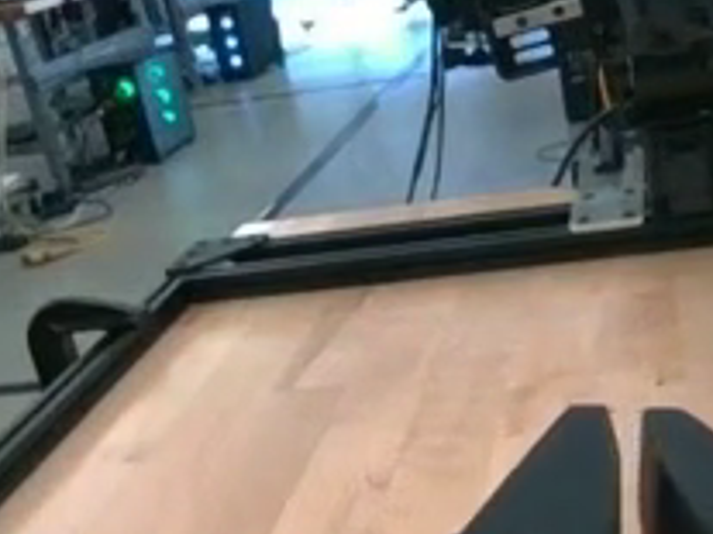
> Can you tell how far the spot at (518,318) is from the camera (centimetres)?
About 67.8 cm
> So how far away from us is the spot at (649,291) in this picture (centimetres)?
About 67.3 cm
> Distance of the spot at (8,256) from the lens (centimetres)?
About 433.4 cm
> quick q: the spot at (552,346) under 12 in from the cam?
No
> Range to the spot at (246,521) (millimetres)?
About 528 mm
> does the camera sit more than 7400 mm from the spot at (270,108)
No
